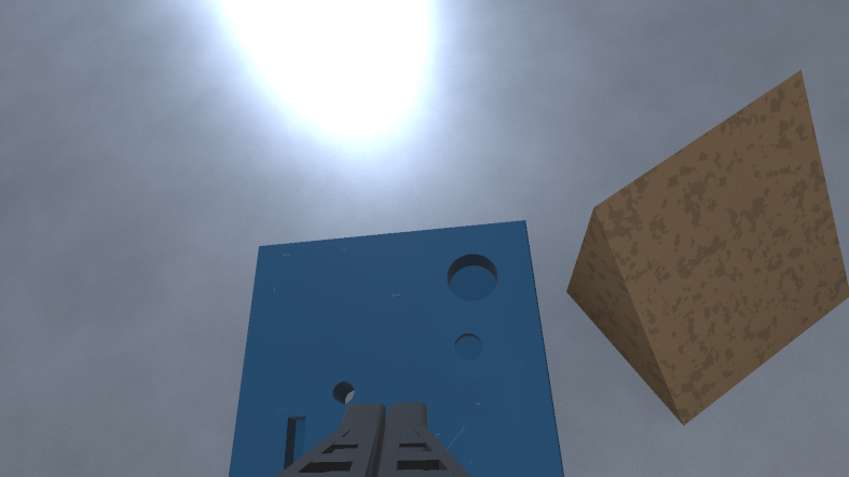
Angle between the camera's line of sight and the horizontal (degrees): 61
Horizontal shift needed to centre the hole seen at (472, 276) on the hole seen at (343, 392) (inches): 2
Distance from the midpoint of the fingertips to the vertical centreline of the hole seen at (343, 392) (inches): 1
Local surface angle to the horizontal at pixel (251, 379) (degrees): 0
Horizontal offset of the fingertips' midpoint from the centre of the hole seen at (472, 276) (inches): 2
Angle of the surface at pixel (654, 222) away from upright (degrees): 43
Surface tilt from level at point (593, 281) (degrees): 90
